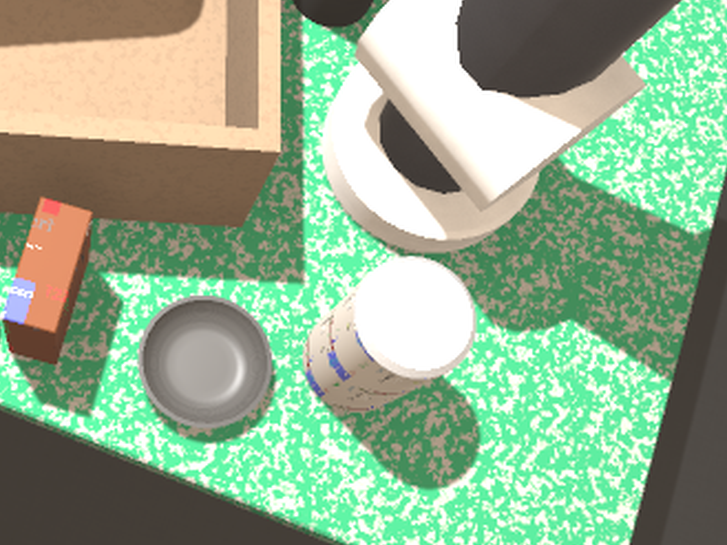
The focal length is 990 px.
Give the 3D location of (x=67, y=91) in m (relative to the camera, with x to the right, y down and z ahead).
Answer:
(-0.192, -0.119, 0.631)

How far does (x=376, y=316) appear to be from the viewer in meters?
0.52

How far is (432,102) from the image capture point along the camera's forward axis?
1.821 feet

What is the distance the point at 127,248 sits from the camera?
0.62 metres

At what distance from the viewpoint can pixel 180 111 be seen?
2.132 feet

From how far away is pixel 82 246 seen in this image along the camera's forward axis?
0.52 meters

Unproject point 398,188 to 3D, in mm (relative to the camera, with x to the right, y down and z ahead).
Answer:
(20, -52, 642)

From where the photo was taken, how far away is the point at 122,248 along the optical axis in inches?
24.20

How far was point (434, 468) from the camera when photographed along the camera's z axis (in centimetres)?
63.2

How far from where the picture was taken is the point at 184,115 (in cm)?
65.0

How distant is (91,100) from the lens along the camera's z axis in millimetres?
634
